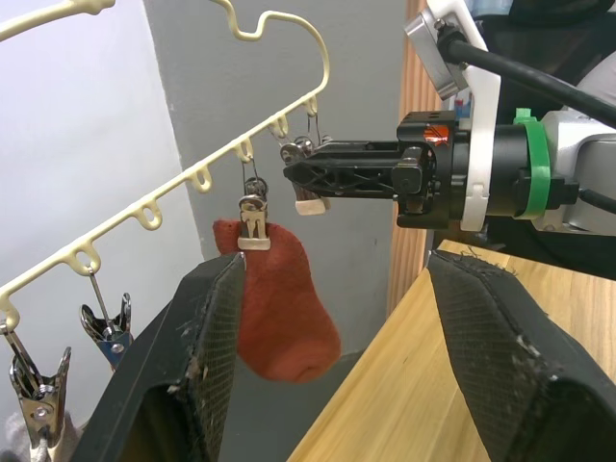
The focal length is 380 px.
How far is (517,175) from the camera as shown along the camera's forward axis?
17.1 cm

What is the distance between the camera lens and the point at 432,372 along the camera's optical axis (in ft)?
1.17

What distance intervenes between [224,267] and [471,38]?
0.14 meters

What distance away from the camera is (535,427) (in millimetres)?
60

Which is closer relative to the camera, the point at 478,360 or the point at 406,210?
the point at 478,360

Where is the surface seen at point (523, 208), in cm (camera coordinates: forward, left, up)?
(17.6, -10.2, 1.0)

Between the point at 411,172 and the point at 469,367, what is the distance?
10.4cm

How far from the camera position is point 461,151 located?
0.18m

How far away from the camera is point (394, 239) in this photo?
533mm

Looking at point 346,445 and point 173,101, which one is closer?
point 346,445

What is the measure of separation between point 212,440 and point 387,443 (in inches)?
11.15

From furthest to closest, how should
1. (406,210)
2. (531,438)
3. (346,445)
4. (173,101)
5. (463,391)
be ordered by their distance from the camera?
(173,101), (346,445), (406,210), (463,391), (531,438)

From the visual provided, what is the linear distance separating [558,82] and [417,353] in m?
0.30

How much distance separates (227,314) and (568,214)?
0.562 feet

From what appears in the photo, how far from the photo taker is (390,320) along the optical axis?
16.39 inches

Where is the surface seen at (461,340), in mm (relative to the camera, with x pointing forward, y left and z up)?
(84, -35, -25)

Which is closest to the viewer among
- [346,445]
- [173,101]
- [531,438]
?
[531,438]

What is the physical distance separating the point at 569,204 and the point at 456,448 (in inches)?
8.72

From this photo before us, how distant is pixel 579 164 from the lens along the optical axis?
0.17 m

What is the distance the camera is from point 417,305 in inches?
17.25

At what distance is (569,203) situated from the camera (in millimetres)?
169

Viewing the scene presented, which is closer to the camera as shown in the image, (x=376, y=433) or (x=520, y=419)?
(x=520, y=419)

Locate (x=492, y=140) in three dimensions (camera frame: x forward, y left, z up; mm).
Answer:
(172, -85, 41)
